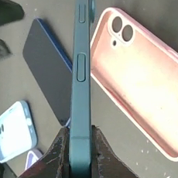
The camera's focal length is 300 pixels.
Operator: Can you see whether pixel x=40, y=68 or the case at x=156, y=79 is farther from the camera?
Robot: pixel x=40, y=68
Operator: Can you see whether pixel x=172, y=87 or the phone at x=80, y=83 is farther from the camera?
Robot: pixel x=172, y=87
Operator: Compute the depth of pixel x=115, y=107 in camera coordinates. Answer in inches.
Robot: 12.5 in
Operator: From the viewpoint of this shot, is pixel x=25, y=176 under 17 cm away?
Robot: yes
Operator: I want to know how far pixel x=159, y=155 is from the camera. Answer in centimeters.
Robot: 27.6 cm
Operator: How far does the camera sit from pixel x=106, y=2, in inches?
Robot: 12.5 in
